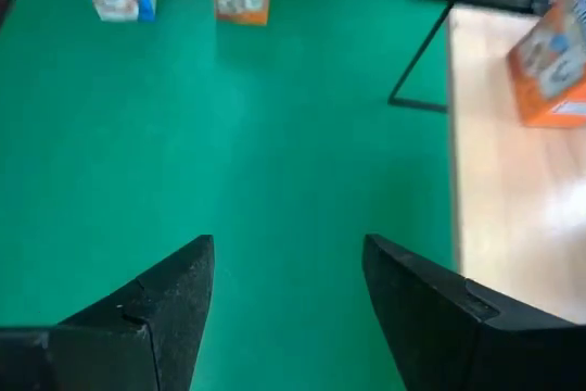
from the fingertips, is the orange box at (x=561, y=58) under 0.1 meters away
No.
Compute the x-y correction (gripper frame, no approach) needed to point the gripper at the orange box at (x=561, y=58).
0.196 meters to the right, 0.059 meters up.
